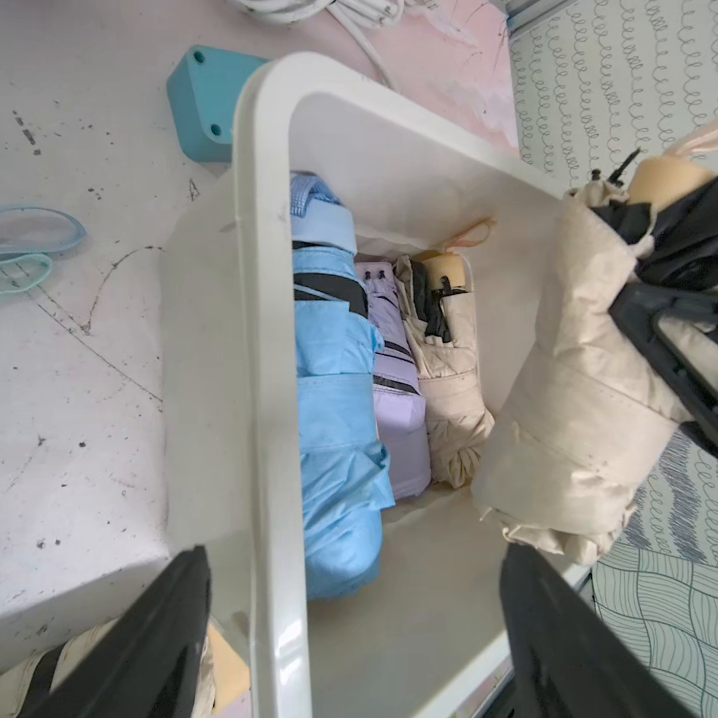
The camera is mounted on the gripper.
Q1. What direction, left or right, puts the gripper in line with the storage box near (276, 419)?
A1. left

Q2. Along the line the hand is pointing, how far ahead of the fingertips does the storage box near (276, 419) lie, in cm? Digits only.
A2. 3.3

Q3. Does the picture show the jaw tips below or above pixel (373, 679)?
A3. above

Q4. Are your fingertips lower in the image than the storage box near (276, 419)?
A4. yes

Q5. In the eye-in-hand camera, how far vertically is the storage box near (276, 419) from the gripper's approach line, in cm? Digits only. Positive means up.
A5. +1.3

